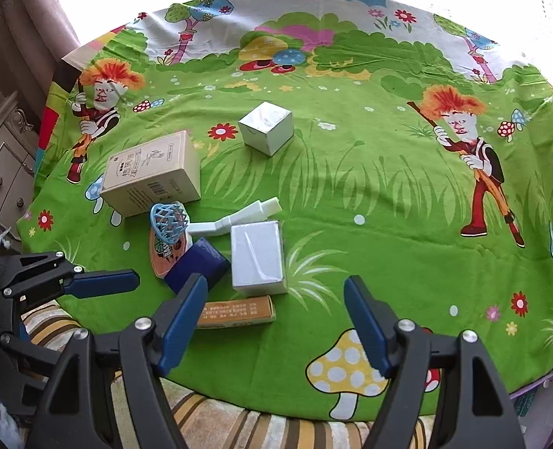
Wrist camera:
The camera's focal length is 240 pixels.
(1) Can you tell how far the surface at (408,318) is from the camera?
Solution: about 6.3 in
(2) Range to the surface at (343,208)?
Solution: about 8.2 in
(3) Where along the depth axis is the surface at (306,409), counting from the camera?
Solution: about 5.4 in
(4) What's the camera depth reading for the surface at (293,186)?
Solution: about 8.7 in
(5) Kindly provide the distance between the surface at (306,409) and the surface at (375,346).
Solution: about 4.5 in
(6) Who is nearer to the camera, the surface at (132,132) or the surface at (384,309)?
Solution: the surface at (384,309)
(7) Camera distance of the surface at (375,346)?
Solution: about 2.9 in
